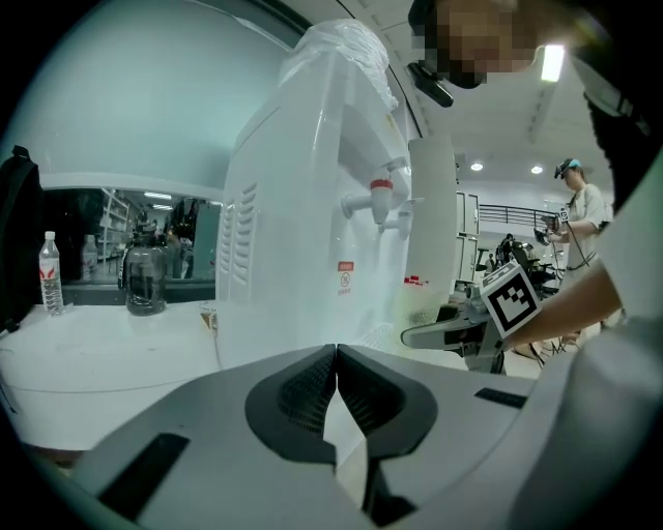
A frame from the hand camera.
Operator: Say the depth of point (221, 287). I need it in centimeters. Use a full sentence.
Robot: From the viewpoint of this photo, point (221, 287) is 23.4 centimeters away.
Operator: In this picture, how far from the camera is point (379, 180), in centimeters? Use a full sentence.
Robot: From where the picture was taken, point (379, 180) is about 15.6 centimeters away.
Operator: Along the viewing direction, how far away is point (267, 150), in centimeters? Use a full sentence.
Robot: Measured from the camera, point (267, 150) is 14.6 centimeters away.
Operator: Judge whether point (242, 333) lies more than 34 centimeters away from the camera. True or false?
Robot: false
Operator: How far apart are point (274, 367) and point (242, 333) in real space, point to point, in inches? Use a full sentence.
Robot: The segment joining point (274, 367) and point (242, 333) has a length of 5.6 inches.
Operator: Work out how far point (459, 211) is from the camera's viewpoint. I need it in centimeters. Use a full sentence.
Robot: In this image, the depth of point (459, 211) is roughly 123.0 centimeters.
